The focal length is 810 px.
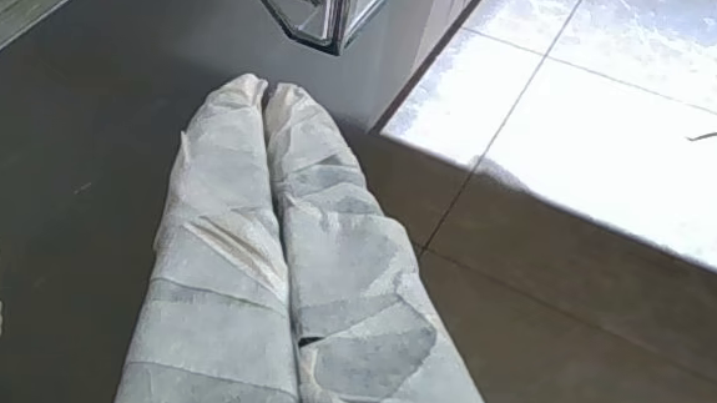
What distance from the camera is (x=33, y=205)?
0.452 meters

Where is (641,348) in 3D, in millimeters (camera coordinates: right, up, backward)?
(375, -199, -1227)

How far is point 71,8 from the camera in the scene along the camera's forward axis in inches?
16.10

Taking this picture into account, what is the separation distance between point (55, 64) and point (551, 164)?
3.728 feet

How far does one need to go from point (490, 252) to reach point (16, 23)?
3.231 ft

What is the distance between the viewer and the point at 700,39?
5.748 feet

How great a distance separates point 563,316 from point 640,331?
106 mm

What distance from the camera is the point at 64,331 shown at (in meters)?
0.555

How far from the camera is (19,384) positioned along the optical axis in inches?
20.76

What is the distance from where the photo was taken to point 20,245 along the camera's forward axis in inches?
18.06

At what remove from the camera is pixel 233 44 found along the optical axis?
617 millimetres

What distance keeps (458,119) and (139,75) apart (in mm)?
1026

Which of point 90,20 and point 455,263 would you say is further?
point 455,263

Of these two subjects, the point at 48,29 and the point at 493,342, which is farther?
the point at 493,342

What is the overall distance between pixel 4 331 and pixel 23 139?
138 mm

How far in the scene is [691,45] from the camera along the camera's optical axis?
5.672 ft

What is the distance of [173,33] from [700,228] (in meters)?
1.105

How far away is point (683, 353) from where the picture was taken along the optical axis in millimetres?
1235

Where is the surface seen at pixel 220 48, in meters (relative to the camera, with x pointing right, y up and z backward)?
(-0.104, 0.115, -0.595)

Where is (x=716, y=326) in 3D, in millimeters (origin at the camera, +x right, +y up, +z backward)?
(487, -172, -1273)

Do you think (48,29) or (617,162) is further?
(617,162)
